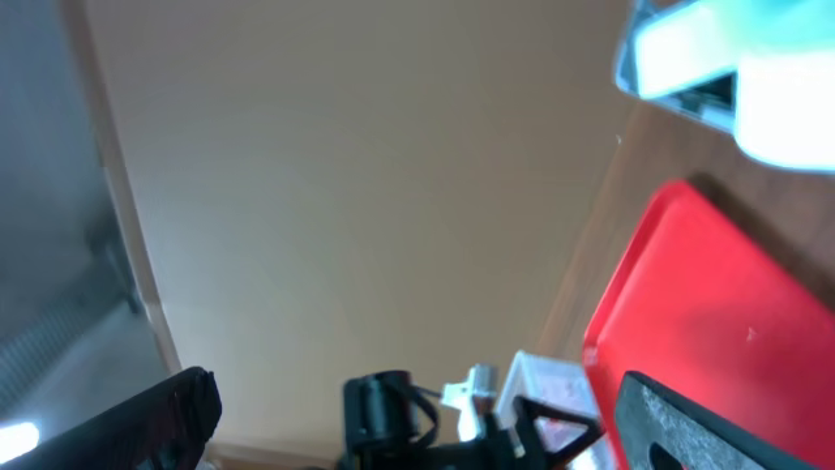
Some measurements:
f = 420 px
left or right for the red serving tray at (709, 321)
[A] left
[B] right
[B]
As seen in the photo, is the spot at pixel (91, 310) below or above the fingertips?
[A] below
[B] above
[B]
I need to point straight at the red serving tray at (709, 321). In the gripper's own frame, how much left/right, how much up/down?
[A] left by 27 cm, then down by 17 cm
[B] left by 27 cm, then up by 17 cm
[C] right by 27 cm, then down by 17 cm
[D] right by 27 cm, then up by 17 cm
[C]
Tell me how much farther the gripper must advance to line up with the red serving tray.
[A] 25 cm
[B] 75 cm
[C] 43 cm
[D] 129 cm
[A]
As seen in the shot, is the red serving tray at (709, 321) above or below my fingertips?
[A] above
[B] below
[A]
